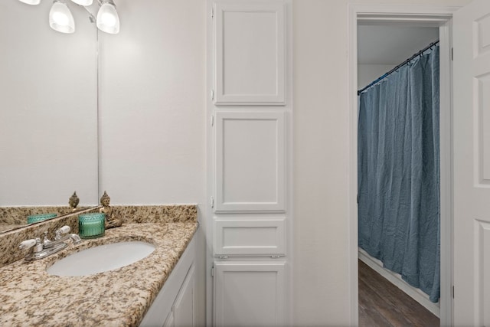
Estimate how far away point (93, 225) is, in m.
1.062
